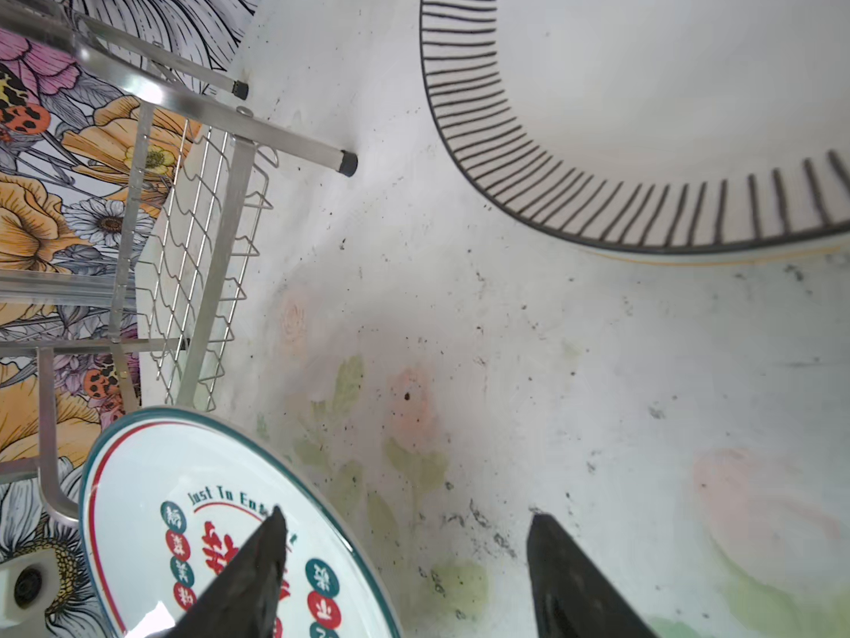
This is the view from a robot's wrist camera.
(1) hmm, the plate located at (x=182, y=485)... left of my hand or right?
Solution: I'd say left.
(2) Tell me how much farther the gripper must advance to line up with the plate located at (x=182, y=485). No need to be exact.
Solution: Looks like 8cm.
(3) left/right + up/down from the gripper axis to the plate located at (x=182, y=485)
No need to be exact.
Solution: It's 11cm to the left and 7cm down.
